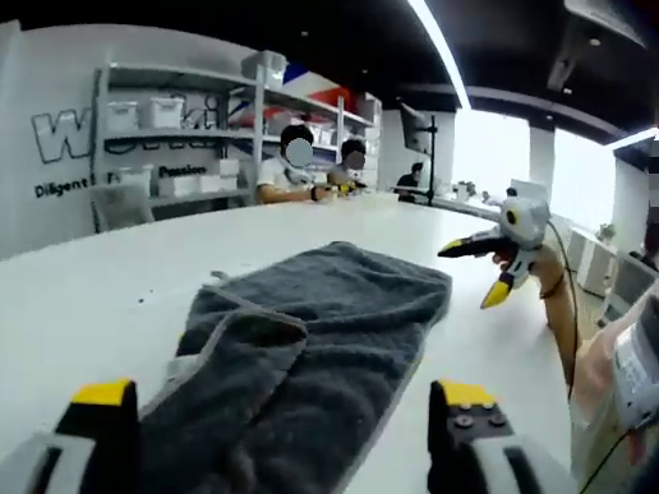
the spot at pixel (395, 361) depth value: 27 cm
depth order the spot at pixel (173, 141) vs the spot at pixel (116, 290) - farther: the spot at pixel (173, 141)
the spot at pixel (97, 240) depth value: 58 cm
the spot at pixel (388, 451) z-depth: 16 cm
the spot at pixel (97, 240) / the spot at pixel (116, 290) distance: 43 cm
